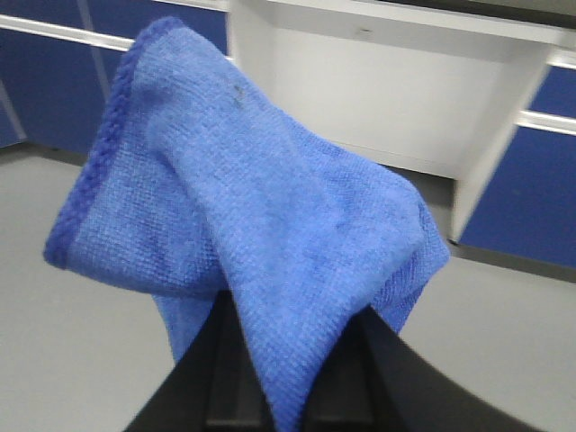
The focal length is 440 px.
Using depth, how far is the blue cloth seen at (270, 208) from the surface at (21, 382) in mm? Reply in plain English.
Answer: About 1231 mm apart.
How far off is the blue cloth seen at (270, 208) from whoever took this picture in mm? Reply in plain English.
Answer: Approximately 103 mm.
Depth reading at the surface at (496, 18) in mm? Reply in plain English.
Answer: It's about 866 mm away.
